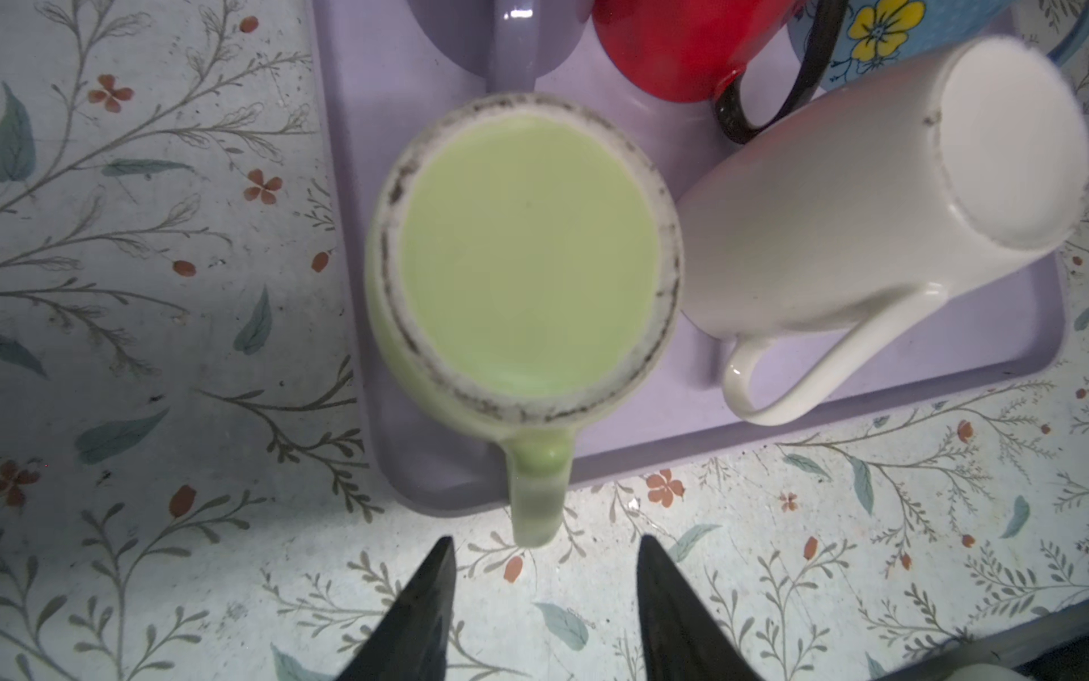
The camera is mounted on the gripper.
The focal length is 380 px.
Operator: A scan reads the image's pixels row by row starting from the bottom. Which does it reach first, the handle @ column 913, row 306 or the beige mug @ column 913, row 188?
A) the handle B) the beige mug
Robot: A
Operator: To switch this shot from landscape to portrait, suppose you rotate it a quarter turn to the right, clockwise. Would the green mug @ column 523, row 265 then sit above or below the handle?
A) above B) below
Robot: A
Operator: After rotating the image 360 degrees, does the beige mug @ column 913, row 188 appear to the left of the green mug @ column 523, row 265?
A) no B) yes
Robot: A
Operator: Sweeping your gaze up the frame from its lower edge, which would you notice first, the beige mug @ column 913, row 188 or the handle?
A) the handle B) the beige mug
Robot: A
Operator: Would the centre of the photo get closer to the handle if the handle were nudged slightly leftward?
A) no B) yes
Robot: B
